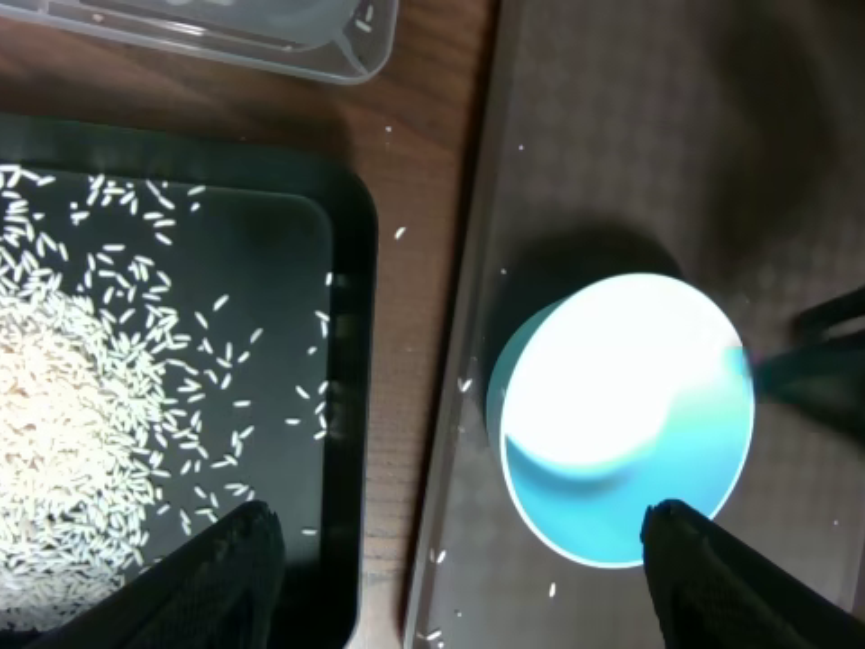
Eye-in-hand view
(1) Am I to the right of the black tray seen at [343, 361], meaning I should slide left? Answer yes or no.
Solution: yes
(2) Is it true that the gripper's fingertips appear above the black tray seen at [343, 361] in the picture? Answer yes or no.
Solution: no
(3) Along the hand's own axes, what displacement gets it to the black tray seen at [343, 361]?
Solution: left 4.6 centimeters / down 4.5 centimeters / forward 13.5 centimeters
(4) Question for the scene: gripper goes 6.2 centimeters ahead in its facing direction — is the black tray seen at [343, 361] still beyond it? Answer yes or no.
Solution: yes
